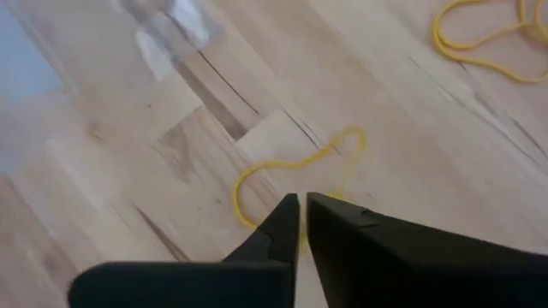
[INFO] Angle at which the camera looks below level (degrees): 85
